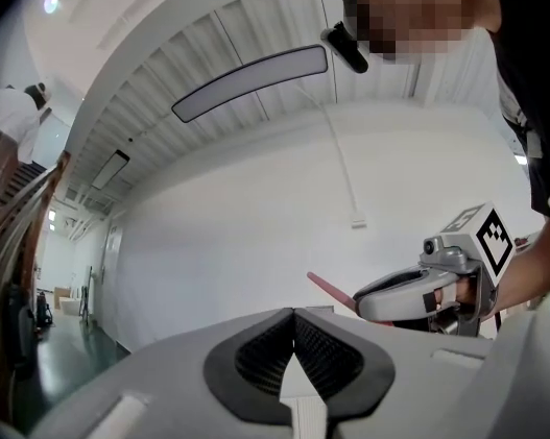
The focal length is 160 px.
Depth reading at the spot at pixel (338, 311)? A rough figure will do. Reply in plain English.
It's about 75 cm away.
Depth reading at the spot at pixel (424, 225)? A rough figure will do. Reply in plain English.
It's about 74 cm away.
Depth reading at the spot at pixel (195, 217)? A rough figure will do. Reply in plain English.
It's about 146 cm away.
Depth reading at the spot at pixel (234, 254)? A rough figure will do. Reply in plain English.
It's about 114 cm away.
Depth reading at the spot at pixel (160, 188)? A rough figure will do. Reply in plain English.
It's about 202 cm away.
